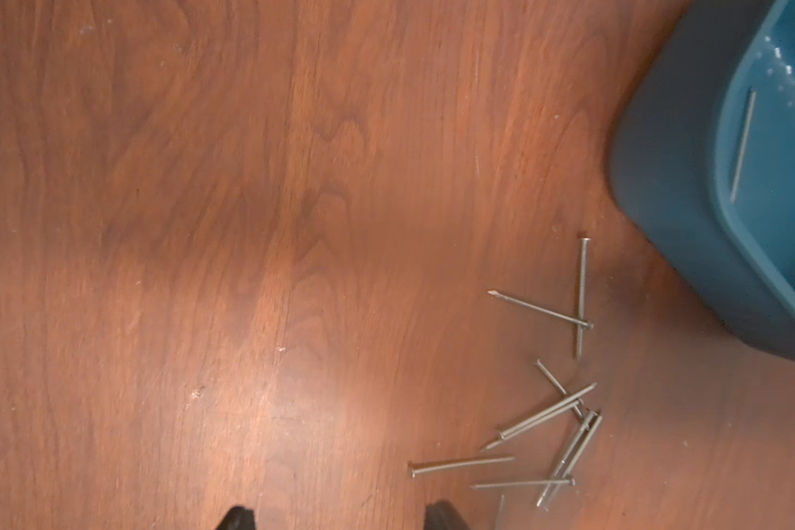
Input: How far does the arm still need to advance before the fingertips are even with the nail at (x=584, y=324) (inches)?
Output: The fingertips would draw level with the nail at (x=584, y=324) after a forward move of 5.7 in.
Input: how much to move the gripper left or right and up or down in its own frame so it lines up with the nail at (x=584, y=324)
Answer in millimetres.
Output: To line the gripper up with the nail at (x=584, y=324) in its own frame, it should move 150 mm to the right and 37 mm down.
